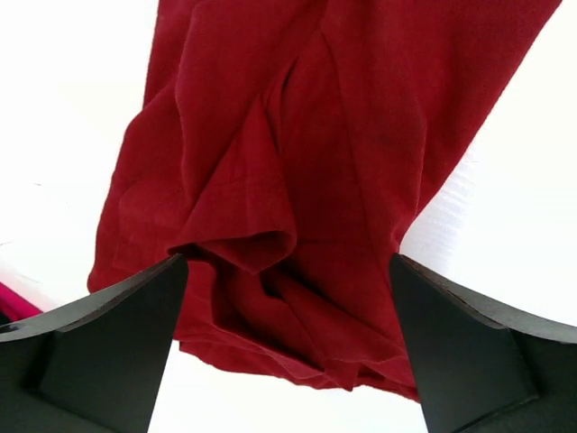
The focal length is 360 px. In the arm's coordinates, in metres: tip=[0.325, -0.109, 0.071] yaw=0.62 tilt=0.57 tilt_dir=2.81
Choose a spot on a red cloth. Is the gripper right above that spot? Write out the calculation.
Red cloth: pixel (301, 125)
Spot straight below the gripper: (309, 231)
Gap right in the image ≈ -0.004 m
Gap up in the image ≈ 0.051 m
Image right, in the arm's axes = (cos(yaw), sin(yaw)) = (cos(0.62), sin(0.62)) = (0.814, 0.581)
Image up, in the arm's axes = (-sin(yaw), cos(yaw)) = (-0.581, 0.814)
Move = gap right × image right + gap up × image up = -0.004 × (0.814, 0.581) + 0.051 × (-0.581, 0.814) = (-0.033, 0.039) m
Goal = tip + move = (0.325, -0.109) + (-0.033, 0.039) = (0.292, -0.070) m
Length of the move = √((-0.033)² + 0.039²) = 0.051 m
Lined up (within 0.02 m)? 0.051 ≥ 0.02, so no
